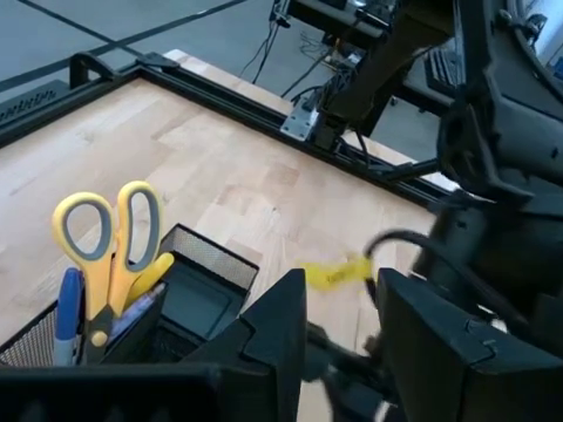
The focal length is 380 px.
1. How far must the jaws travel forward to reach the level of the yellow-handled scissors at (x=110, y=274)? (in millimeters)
140 mm
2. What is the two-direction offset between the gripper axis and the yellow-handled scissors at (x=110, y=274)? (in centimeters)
left: 14.7 cm / down: 7.6 cm
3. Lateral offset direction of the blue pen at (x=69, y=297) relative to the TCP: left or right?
left
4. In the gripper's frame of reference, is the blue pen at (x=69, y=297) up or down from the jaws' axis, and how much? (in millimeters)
down: 81 mm
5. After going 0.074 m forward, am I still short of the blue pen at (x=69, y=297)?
yes
